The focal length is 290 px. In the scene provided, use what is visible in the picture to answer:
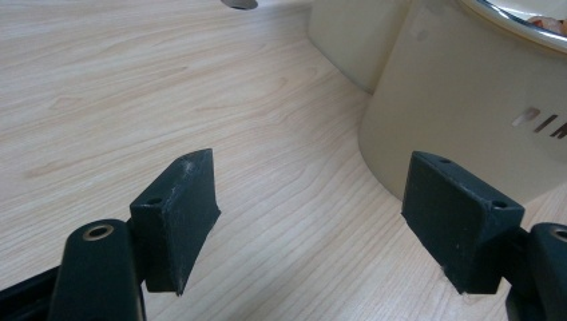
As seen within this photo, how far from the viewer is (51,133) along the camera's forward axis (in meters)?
0.199

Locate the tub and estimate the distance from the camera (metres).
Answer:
[462,114], 0.157 metres

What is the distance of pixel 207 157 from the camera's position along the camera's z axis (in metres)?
0.097

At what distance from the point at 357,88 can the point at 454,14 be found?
0.158 metres

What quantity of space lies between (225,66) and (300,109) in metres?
0.089

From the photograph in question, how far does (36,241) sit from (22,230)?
11 millimetres

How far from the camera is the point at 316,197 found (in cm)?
20.3

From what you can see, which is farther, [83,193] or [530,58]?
[83,193]

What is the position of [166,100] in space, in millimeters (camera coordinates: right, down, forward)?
(-97, -49, 239)

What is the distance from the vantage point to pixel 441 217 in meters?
0.082

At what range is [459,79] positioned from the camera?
15.1 cm

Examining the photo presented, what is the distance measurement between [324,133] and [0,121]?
23.4 centimetres

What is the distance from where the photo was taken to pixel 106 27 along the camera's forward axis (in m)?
0.294

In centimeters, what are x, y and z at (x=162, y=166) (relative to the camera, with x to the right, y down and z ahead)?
(-8.2, 0.4, 19.7)

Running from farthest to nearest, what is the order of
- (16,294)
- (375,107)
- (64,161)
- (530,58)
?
(375,107) → (64,161) → (530,58) → (16,294)

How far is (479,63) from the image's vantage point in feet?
0.454

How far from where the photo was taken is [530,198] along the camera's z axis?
0.599 ft

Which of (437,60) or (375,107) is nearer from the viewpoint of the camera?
(437,60)
